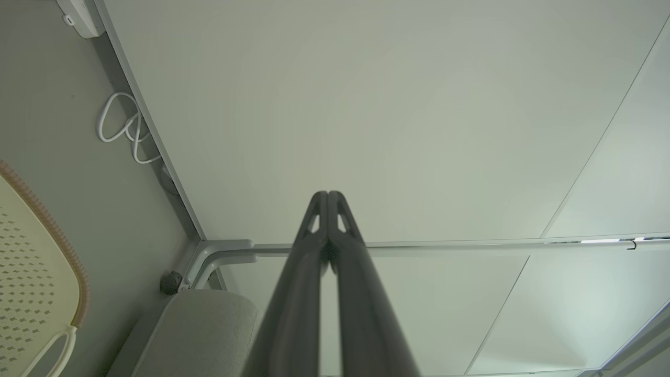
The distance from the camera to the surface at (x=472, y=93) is 60.7 centimeters.
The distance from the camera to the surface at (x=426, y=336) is 123.4 centimeters.
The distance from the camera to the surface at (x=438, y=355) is 136.1 centimeters.
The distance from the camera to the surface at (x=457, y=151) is 69.6 centimeters.
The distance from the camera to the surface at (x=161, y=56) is 55.3 centimeters.
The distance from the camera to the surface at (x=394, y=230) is 86.7 centimeters.
